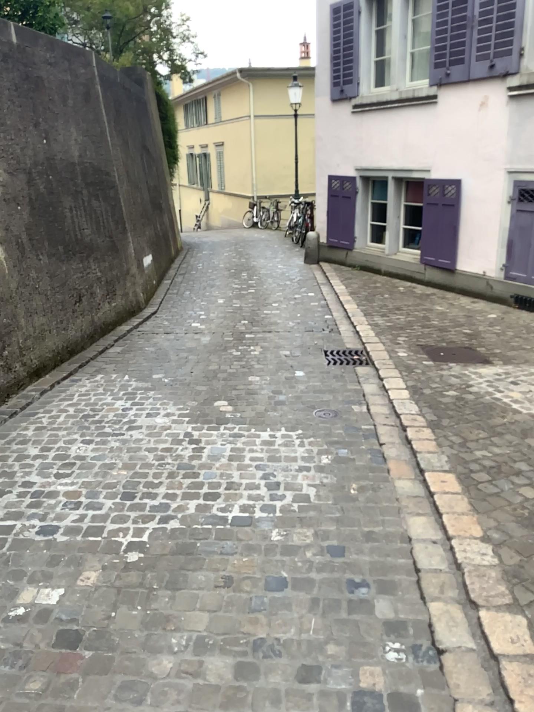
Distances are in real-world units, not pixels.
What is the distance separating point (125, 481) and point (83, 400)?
1259 millimetres

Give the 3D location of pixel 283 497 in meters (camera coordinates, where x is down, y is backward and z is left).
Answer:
(0.73, -2.88, -0.09)

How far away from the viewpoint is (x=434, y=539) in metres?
2.52

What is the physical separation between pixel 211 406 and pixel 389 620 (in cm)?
216

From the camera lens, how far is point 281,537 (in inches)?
101

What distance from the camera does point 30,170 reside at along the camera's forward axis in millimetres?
4625

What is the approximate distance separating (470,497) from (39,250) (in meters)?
3.65

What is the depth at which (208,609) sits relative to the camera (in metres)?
2.14

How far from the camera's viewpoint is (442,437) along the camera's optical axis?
3471 mm

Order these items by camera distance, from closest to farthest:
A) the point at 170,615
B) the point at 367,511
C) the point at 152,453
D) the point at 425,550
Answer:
the point at 170,615 < the point at 425,550 < the point at 367,511 < the point at 152,453

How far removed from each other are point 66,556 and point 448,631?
4.95ft

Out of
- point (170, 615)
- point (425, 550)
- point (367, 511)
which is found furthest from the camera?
point (367, 511)

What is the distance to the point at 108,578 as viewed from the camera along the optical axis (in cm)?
229

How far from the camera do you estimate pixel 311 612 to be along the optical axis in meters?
2.13

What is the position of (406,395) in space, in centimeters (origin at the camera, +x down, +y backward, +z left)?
(33, -412, -98)

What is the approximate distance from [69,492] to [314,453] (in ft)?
4.35

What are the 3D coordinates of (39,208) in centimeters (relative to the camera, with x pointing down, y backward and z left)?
(-112, -472, 182)

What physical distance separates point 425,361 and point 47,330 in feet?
10.2

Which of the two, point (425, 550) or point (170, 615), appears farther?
point (425, 550)

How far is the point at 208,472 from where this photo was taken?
123 inches

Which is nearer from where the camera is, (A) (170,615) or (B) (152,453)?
(A) (170,615)

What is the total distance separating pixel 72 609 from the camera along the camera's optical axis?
213cm
